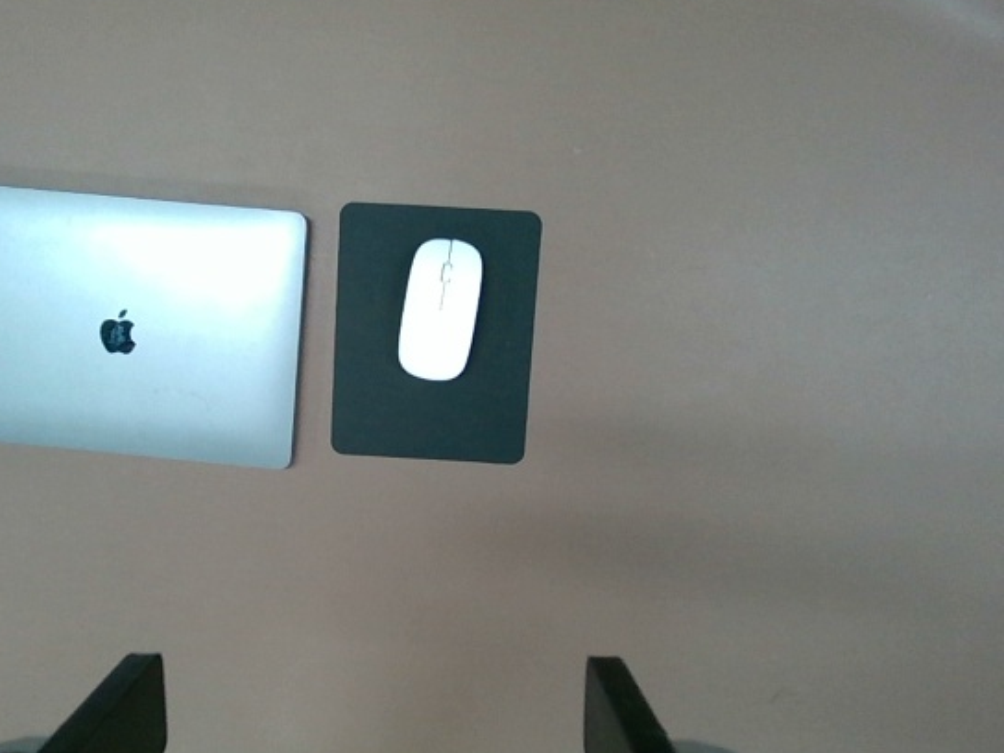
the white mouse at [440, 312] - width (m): 0.06
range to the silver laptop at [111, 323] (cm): 59
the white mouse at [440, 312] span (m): 0.11
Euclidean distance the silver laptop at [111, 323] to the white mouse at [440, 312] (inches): 11
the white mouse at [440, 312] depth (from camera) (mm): 571
